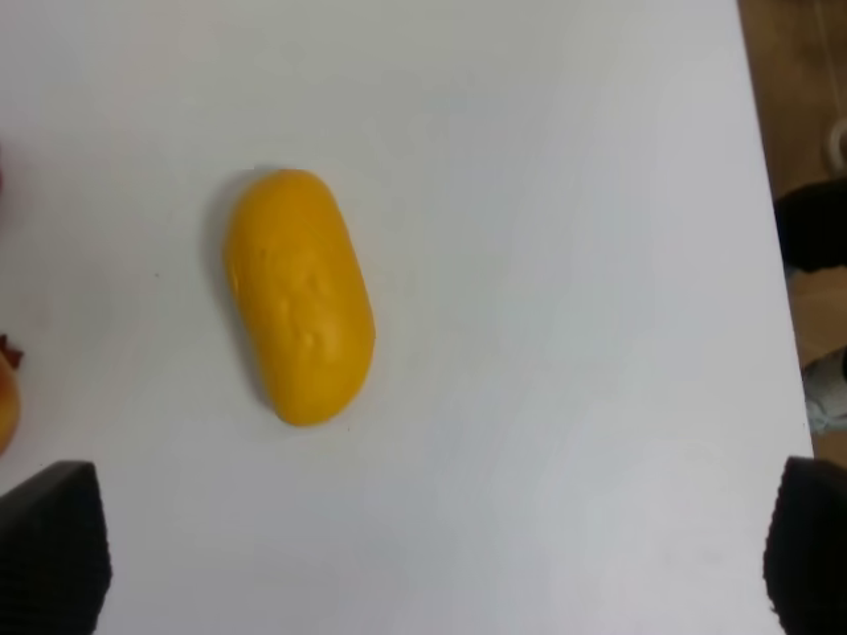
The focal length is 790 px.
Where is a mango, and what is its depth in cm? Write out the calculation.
Location: (299, 294)
Edge pixels: (262, 177), (338, 412)
Span in pixels = sqrt((338 - 262)^2 + (412 - 177)^2) = 247 px
True span ≈ 11.4 cm
Distance from the camera = focal length * true span / span in pixels = 790 * 11.4 / 247 = 36.5 cm
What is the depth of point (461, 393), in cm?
40.6
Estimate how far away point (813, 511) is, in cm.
10.9
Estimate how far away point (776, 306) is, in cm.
43.0
